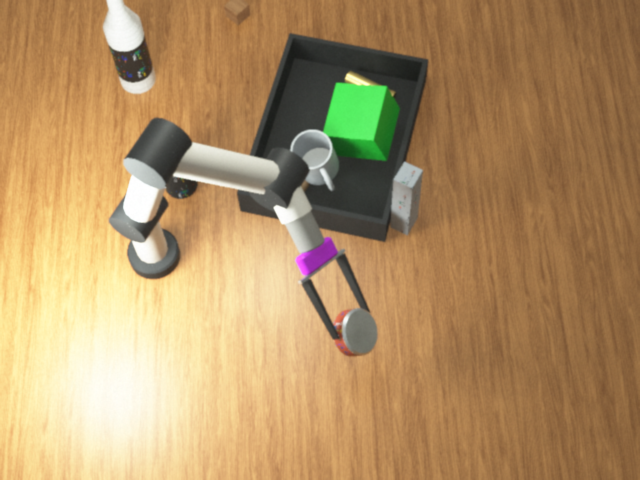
Point (147, 258) appears at a camera distance of 208 cm.
The estimated depth of the can near (355, 332) from the camera is 192 cm.
A straight line from the box near (406, 198) to the mug near (317, 156) would be 25 cm long.
